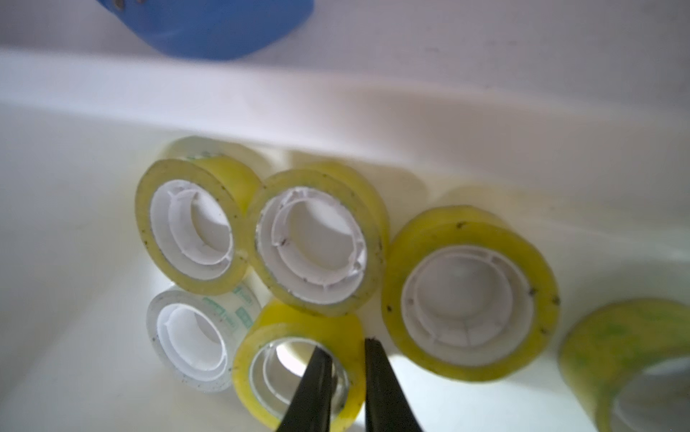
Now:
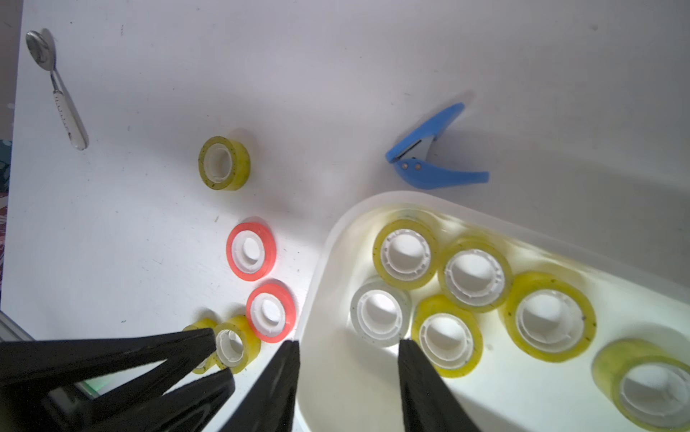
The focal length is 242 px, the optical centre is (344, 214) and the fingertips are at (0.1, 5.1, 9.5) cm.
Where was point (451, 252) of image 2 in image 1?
[256, 205]
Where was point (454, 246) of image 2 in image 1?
[257, 193]
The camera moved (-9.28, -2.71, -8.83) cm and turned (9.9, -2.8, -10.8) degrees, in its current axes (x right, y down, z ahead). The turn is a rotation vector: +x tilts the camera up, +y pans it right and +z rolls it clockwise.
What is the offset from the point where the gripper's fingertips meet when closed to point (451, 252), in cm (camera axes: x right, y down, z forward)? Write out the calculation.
In image 1: (256, 205)
Lens distortion: small
With the camera's turn undone = (256, 205) rotated by (-9.9, 2.8, 10.8) degrees = (268, 231)
Disparity in x = 268 − 451 = -183 px
Pixels from centre = 268 − 344 = -76 px
Depth = (focal length × move right − pixels from centre × move ahead) ÷ disparity = (242 × (-9.28) − (-76) × (-8.83)) ÷ (-183) = (-2245.76 − 671.08) ÷ (-183) = -2916.84 ÷ (-183) = 15.9 cm
Right of the camera ≈ 7.1 cm
Down from the camera ≈ 2.3 cm
From the fingertips = (right, down, depth) − fingertips = (7.1, 2.3, 15.9) − (0.1, 5.1, 9.5) = (7.0, -2.8, 6.4) cm
If I closed now, would that point be between the fingertips? no
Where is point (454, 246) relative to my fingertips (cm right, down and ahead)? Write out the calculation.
In image 1: (257, 193)
Lens distortion: small
With the camera's turn undone = (257, 193) rotated by (-9.9, 2.8, 10.8) degrees = (272, 220)
Disparity in x = 272 − 454 = -182 px
Pixels from centre = 272 − 344 = -72 px
Depth = (focal length × move right − pixels from centre × move ahead) ÷ disparity = (242 × (-9.28) − (-72) × (-8.83)) ÷ (-182) = (-2245.76 − 635.76) ÷ (-182) = -2881.52 ÷ (-182) = 15.8 cm
Right of the camera = (x − centre x) × depth ÷ focal length = (454 − 344) × 15.8 ÷ 242 = 7.2 cm
Down from the camera = (y − centre y) × depth ÷ focal length = (246 − 214) × 15.8 ÷ 242 = 2.1 cm
From the fingertips = (right, down, depth) − fingertips = (7.2, 2.1, 15.8) − (0.1, 5.1, 9.5) = (7.1, -3.0, 6.3) cm
If I closed now, would that point be between the fingertips? no
